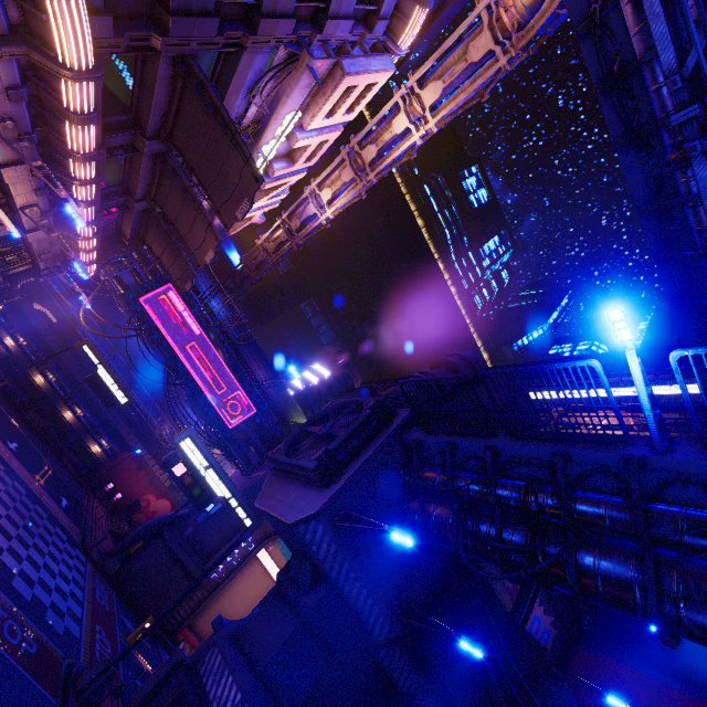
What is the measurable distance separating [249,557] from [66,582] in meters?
13.8

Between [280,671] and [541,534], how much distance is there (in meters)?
9.00

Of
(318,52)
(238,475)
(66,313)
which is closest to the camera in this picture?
(318,52)

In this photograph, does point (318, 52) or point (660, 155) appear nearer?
point (660, 155)

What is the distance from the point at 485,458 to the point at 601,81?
11.0 meters

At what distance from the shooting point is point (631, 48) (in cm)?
895

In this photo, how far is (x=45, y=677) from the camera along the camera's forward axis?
35.5 ft

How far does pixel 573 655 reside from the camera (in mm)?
21797

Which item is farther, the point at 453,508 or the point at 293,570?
the point at 293,570

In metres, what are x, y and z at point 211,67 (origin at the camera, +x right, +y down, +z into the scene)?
(-5.29, -10.65, 13.18)

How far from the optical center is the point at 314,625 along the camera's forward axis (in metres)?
11.6

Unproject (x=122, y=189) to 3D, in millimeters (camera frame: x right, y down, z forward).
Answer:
(-11232, -7962, 17156)

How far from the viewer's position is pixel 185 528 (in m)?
28.0

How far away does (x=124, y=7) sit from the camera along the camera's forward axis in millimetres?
9008

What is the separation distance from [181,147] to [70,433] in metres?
42.3

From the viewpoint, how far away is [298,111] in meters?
14.6

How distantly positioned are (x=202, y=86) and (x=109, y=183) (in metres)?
8.47

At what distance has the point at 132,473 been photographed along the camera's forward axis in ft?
145

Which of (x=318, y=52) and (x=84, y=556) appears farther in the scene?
(x=84, y=556)

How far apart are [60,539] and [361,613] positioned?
63.6ft

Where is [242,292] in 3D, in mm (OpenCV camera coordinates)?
(-13240, -7311, 42156)

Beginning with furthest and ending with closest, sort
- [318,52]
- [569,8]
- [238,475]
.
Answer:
[238,475] → [318,52] → [569,8]

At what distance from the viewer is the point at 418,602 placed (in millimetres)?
13047
